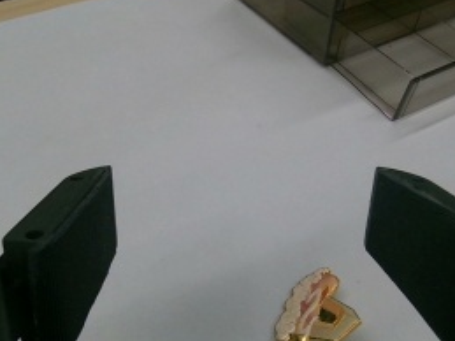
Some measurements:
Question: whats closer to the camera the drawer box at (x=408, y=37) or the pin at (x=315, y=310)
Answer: pin

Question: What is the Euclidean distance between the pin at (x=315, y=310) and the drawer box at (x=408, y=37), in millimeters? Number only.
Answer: 227

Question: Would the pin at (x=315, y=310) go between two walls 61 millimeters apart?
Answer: yes

